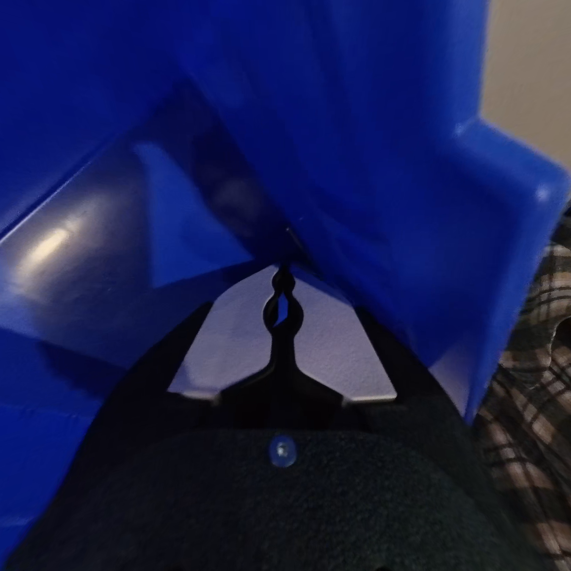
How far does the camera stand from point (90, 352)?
0.439ft

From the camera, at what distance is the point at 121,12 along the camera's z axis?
70 millimetres

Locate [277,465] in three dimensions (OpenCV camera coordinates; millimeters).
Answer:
(-2, 36, 47)

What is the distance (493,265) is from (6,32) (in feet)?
0.420

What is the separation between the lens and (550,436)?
223 mm

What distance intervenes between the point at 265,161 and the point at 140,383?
0.085 m

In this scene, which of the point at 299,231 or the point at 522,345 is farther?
the point at 522,345

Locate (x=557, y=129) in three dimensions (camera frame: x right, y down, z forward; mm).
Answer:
(199, -114, 175)

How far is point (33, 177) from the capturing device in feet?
0.272

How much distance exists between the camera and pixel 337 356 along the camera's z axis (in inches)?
2.94

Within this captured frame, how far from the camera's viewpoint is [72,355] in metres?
0.130

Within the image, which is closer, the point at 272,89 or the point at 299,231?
the point at 272,89

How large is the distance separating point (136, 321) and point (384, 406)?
0.426 feet

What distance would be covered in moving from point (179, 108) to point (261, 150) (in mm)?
34

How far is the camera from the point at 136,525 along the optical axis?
4.0cm

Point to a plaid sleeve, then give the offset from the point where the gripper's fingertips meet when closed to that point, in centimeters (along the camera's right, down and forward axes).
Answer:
(531,386), offset (24.7, 11.1, 9.6)

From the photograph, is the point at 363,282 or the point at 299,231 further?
the point at 299,231

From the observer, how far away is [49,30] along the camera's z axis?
0.067 meters
